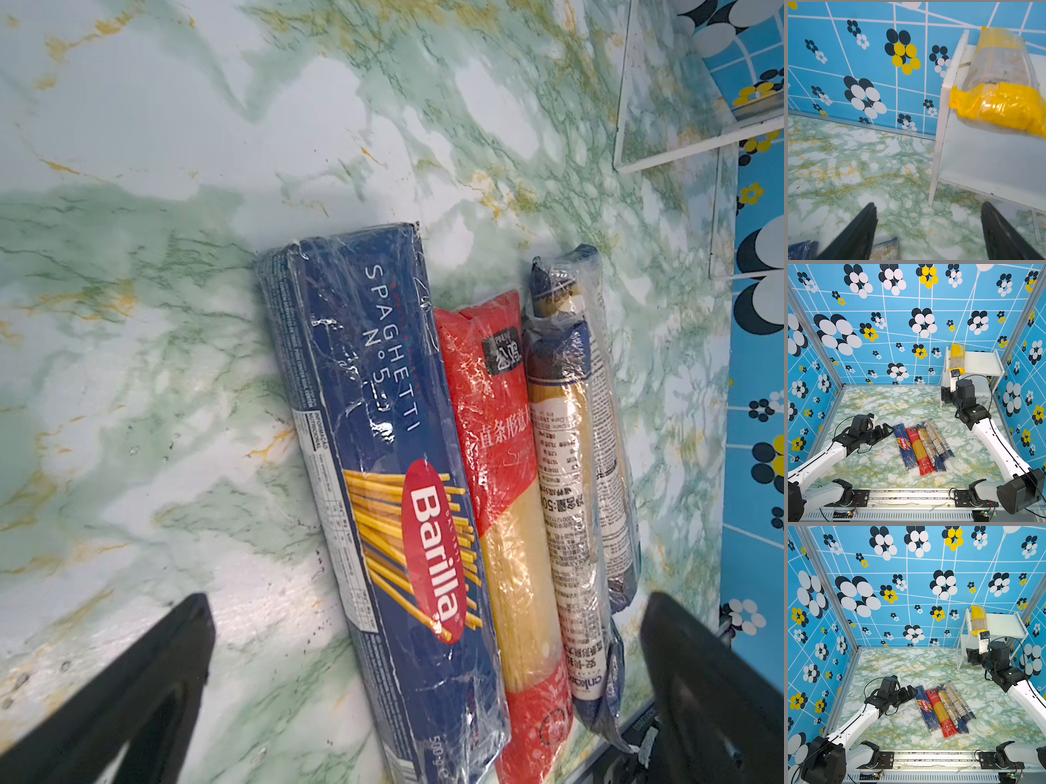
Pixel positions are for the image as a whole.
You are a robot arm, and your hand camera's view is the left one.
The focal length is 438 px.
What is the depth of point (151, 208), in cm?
15.9
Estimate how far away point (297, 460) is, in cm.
19.9
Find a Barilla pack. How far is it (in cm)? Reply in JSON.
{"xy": [381, 440], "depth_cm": 18.3}
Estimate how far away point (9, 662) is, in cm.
13.6
